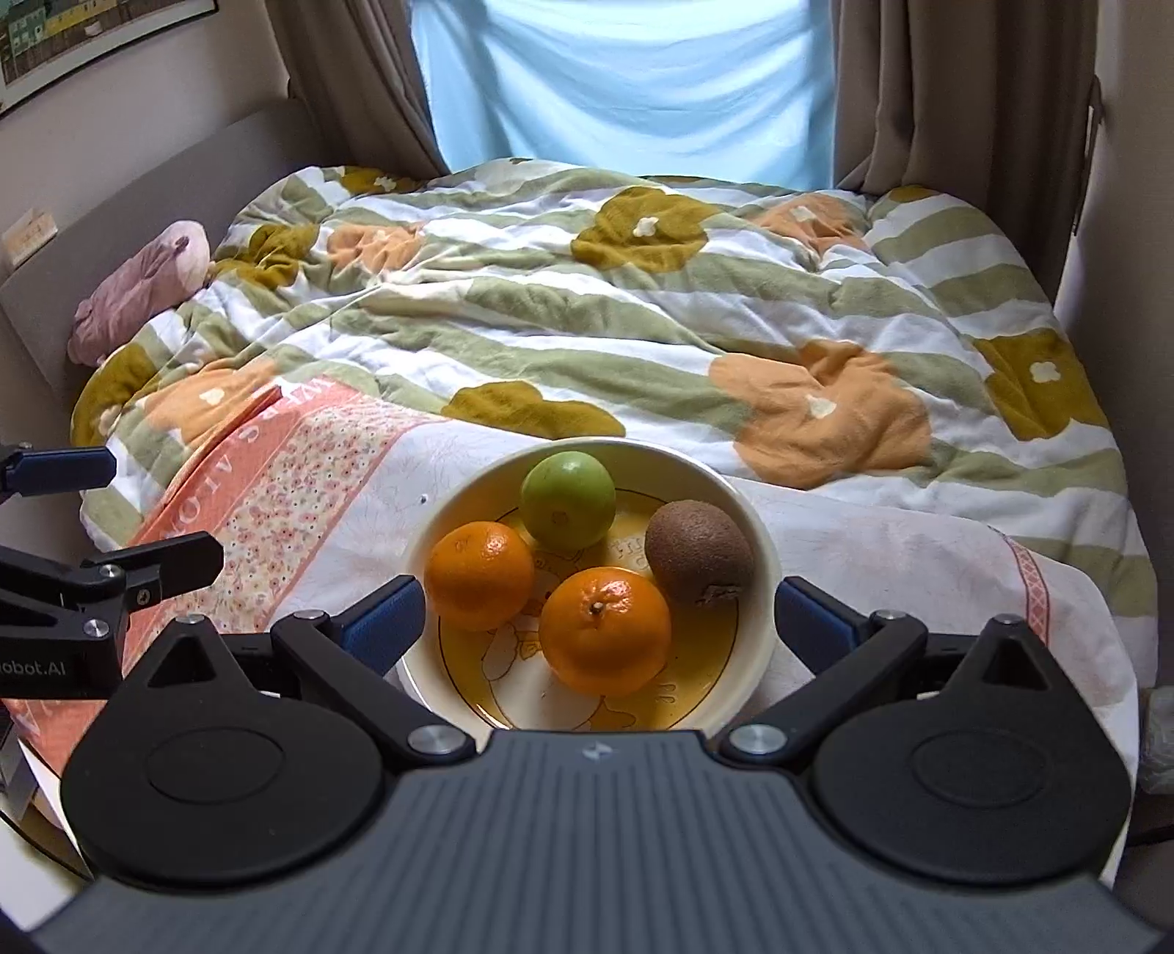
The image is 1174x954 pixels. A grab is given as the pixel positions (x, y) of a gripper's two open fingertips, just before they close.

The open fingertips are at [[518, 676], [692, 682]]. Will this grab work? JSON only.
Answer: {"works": false, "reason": "slips"}

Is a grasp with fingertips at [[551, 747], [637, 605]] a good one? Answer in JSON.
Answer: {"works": false, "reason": "finger_hits_object"}

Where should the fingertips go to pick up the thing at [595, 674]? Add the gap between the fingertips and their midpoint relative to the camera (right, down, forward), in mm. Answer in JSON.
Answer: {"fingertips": [[539, 607], [684, 668]], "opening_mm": 79, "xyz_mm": [7, 89, 252]}

